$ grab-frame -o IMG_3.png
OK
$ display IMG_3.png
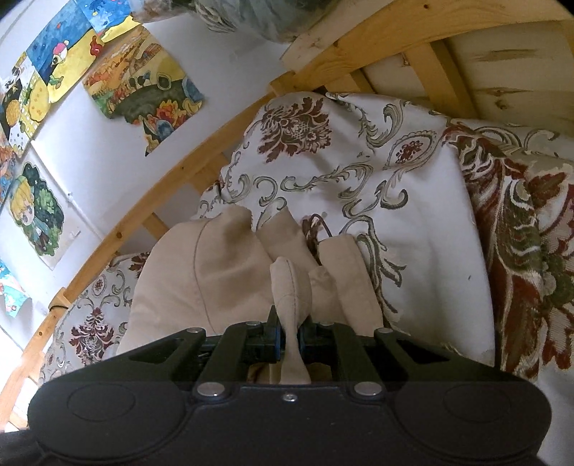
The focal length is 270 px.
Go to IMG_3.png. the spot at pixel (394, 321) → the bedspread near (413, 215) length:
6.4 centimetres
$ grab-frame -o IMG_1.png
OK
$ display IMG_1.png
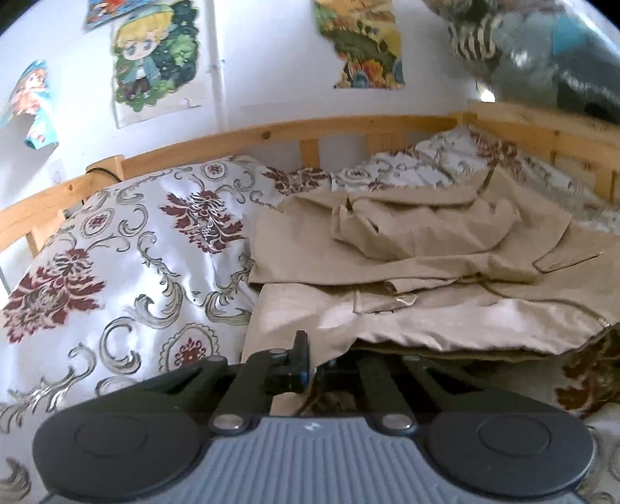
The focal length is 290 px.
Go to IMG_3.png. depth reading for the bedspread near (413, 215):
15.0 centimetres
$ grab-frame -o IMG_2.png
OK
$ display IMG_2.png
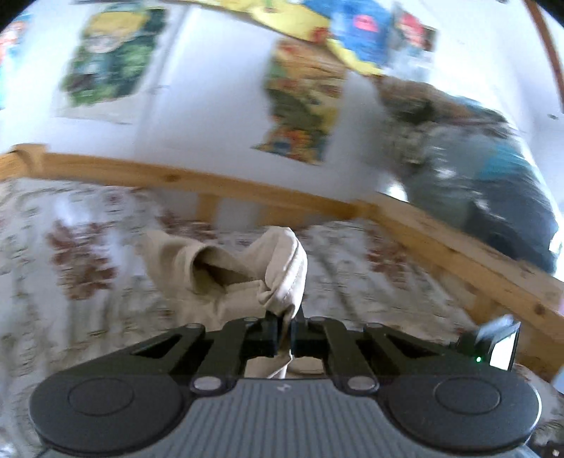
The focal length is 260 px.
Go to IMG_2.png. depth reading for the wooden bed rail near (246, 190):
69.0 centimetres
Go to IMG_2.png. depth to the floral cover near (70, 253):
32.4 centimetres
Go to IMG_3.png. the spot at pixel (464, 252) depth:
9.8 centimetres
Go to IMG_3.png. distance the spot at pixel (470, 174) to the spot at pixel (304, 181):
29.8 centimetres
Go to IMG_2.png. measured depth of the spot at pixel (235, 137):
68.3 centimetres
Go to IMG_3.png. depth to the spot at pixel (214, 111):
67.8 centimetres
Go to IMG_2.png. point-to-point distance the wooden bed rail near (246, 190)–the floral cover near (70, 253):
47.2 centimetres
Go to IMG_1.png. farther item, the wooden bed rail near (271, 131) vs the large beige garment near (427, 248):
The wooden bed rail
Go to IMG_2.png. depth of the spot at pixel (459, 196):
53.6 centimetres
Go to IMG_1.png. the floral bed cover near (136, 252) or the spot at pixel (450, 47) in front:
The floral bed cover near (136, 252)
